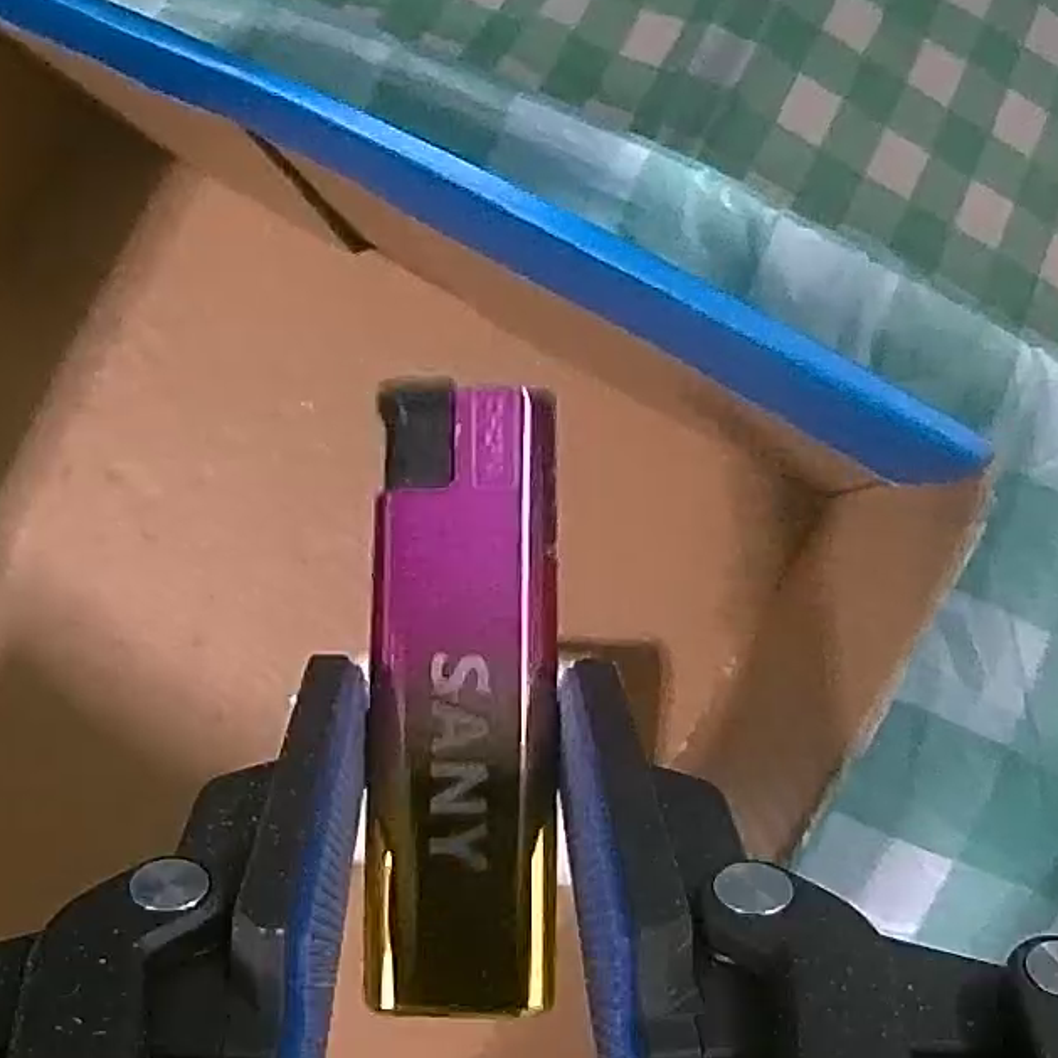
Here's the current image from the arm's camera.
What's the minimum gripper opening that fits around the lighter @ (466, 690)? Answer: about 2.0 centimeters
